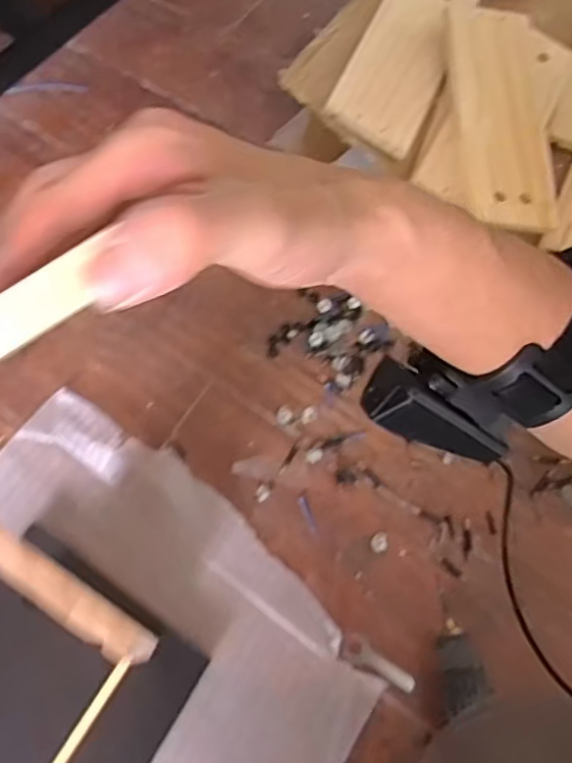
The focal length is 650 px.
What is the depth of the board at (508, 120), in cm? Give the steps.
Edge pixels: (483, 9), (515, 231)
Actual span ~ 27.2 cm
Apparent span = sqrt((515 - 483)**2 + (231 - 9)**2) = 224 px
Distance from the camera = focal length * actual span / apparent span = 650 * 27.2 / 224 = 78.9 cm
